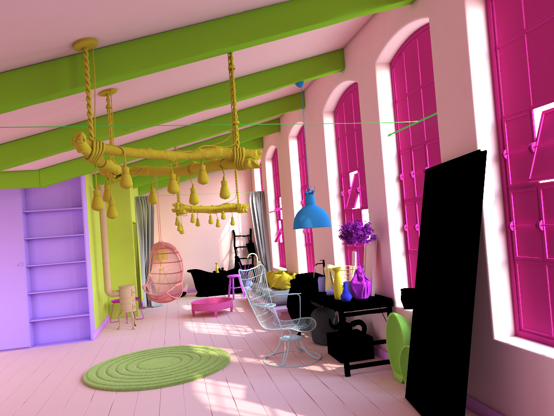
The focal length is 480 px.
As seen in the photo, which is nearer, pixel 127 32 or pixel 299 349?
pixel 127 32

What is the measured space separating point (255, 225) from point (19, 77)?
9.17 metres

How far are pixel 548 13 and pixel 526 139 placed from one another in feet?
2.93

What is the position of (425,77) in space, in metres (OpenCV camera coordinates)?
(1.56, -1.42, 5.03)

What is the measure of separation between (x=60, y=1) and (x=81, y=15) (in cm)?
27

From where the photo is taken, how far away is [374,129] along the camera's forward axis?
5816mm

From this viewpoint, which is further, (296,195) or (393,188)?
(296,195)

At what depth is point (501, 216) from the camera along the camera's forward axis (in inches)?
155

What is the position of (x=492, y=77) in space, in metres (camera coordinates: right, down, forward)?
(1.79, -1.12, 3.98)

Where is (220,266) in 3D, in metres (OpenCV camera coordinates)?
(-1.69, 1.58, 14.36)

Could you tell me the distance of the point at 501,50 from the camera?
388 centimetres

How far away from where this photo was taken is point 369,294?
573 cm

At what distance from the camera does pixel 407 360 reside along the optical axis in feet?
16.1

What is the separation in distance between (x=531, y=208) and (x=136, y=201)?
10.2 m

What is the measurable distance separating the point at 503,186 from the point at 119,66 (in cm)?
333

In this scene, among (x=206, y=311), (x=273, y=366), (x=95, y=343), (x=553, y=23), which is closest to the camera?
(x=553, y=23)

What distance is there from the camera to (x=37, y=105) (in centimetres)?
483

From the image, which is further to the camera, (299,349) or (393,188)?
(299,349)

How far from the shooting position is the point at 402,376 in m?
4.89

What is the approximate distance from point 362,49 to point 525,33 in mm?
2610

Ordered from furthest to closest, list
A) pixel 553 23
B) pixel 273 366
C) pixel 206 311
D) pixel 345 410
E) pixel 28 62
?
pixel 206 311
pixel 273 366
pixel 345 410
pixel 28 62
pixel 553 23

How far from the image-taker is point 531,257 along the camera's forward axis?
3.70 m

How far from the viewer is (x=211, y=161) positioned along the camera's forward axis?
4569 millimetres
